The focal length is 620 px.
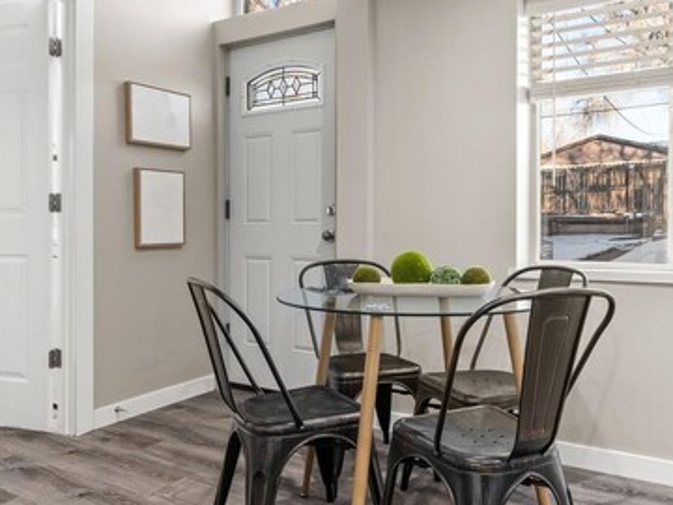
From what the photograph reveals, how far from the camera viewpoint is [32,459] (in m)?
2.88

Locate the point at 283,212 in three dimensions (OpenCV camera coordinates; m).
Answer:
(-0.33, -0.25, 3.86)

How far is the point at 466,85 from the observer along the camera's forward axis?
3015mm

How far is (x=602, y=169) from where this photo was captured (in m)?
2.78

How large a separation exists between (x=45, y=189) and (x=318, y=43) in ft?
5.70

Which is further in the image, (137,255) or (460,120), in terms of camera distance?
(137,255)

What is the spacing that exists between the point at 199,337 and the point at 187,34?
1.91m

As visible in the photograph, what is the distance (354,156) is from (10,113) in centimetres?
182

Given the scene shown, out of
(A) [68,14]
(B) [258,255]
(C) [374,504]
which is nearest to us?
(C) [374,504]

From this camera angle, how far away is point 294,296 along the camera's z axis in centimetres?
217

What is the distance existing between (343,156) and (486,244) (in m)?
0.96

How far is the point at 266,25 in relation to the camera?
12.6 ft

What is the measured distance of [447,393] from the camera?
5.09 ft

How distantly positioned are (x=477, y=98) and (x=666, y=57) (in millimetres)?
829

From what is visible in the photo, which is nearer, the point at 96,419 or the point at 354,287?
the point at 354,287

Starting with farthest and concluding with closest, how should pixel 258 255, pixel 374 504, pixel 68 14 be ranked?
pixel 258 255 > pixel 68 14 > pixel 374 504

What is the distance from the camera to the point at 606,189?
2.78 metres

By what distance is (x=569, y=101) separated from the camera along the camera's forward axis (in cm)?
287

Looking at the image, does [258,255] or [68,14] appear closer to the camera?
[68,14]

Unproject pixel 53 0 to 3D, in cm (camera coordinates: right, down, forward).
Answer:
(-144, -128, 321)

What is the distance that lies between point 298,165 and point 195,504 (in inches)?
82.4

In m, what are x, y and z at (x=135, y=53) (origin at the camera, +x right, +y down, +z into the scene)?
(-1.14, -1.13, 3.56)

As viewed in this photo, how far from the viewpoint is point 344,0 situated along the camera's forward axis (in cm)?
339
